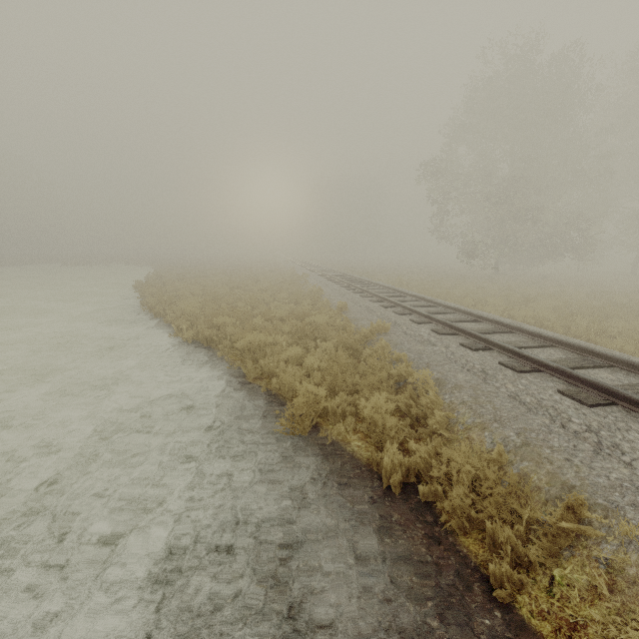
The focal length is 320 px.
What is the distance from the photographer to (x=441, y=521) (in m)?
3.10

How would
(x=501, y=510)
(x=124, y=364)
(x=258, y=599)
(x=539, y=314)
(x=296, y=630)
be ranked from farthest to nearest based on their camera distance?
(x=539, y=314)
(x=124, y=364)
(x=501, y=510)
(x=258, y=599)
(x=296, y=630)

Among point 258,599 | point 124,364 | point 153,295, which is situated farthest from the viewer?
point 153,295

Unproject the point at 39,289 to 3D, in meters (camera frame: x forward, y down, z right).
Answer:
(22.64, -2.16, -19.85)

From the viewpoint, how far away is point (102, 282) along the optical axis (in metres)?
26.3

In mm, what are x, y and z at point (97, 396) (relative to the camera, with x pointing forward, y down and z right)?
(6367, 1542, -4427)

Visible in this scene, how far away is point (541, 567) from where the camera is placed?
2.77 meters

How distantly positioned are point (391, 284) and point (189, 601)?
19.3 meters

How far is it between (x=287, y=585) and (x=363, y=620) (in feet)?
2.28

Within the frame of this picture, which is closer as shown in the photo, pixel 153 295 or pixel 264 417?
pixel 264 417

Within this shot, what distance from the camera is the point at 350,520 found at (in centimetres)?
340

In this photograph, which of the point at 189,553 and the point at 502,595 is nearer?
the point at 502,595

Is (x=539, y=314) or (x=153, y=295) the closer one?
(x=539, y=314)

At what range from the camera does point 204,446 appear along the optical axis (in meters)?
4.72

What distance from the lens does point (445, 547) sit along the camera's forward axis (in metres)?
3.06

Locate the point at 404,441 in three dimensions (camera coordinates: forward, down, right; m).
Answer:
(4.68, 1.79, 1.25)

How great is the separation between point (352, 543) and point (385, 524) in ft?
1.34

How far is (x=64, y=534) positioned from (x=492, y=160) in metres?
33.1

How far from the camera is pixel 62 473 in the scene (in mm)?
4297

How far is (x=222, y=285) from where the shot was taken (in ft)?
63.0
